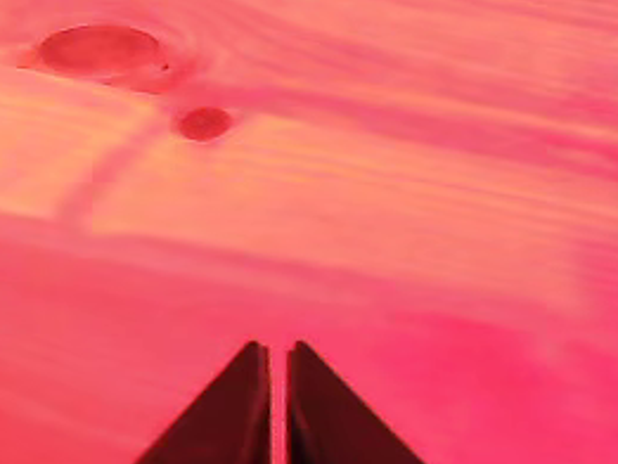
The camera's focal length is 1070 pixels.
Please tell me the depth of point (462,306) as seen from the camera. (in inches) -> Around 10.2 in
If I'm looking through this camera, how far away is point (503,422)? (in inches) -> Around 9.7 in
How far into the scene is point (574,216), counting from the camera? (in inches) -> Around 10.7 in
